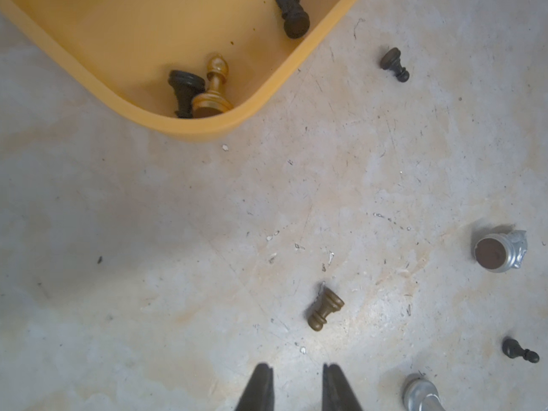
aligned with the gold pawn @ (210, 103) within 50 millimetres?
A. No B. Yes

A.

how far sideways is the glossy yellow storage box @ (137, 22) from the tool tip
A. 91 millimetres to the right B. 91 millimetres to the left

B.

What vertical correction in the tool frame aligns the tool tip with the glossy yellow storage box?
A. 104 millimetres down B. 104 millimetres up

B.

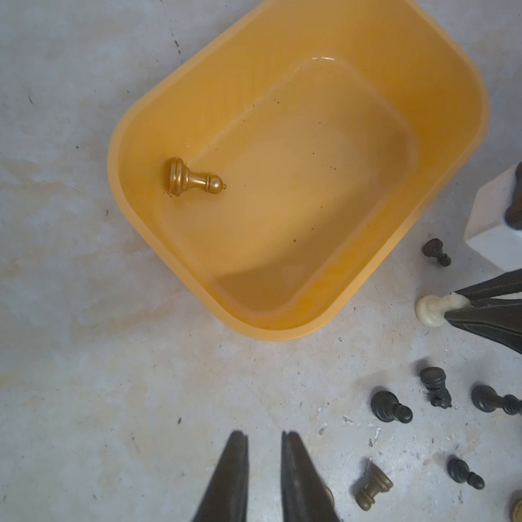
aligned with the gold pawn @ (183, 180) within 30 millimetres?
A. No B. Yes

A.

how far sideways is the black pawn @ (386, 406) from the tool tip
A. 97 millimetres to the right B. 97 millimetres to the left

A.

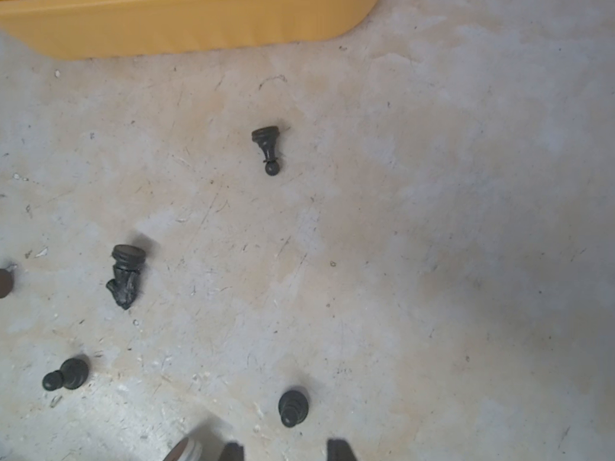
aligned with the tiny black pawn @ (264, 135) within 15 millimetres?
A. No B. Yes

A.

